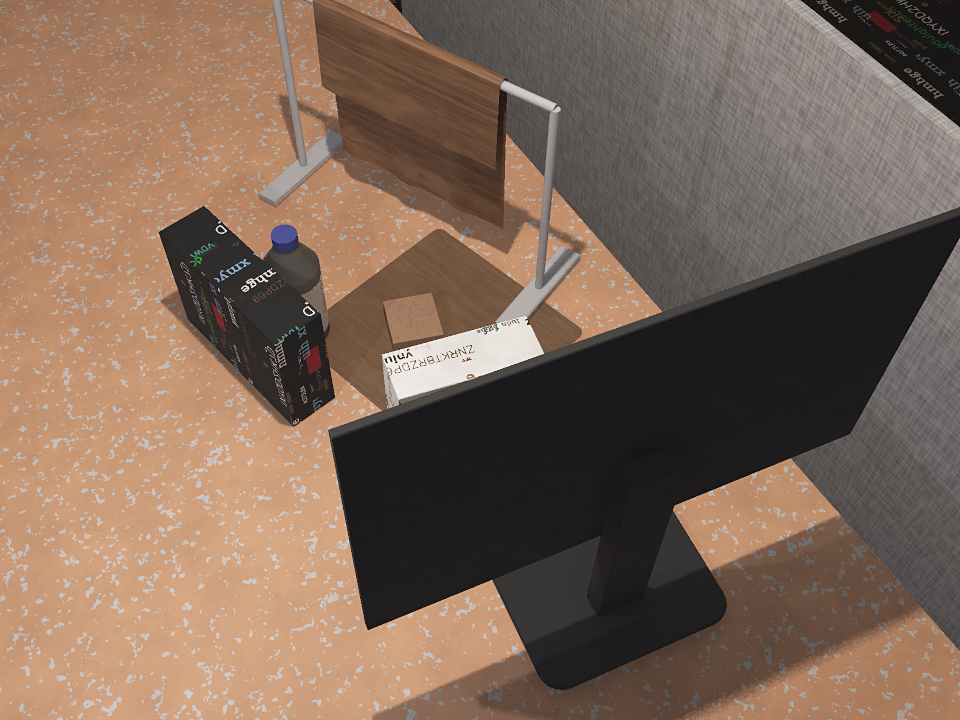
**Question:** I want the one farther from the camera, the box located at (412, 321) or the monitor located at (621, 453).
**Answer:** The box.

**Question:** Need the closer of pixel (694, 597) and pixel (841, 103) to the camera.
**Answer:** Pixel (694, 597).

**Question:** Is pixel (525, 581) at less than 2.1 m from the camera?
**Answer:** Yep.

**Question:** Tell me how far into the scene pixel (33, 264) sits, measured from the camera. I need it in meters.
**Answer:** 1.391 m.

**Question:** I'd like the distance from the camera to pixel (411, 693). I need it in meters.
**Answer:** 1.059 m.

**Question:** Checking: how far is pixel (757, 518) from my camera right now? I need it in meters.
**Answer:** 1.182 m.

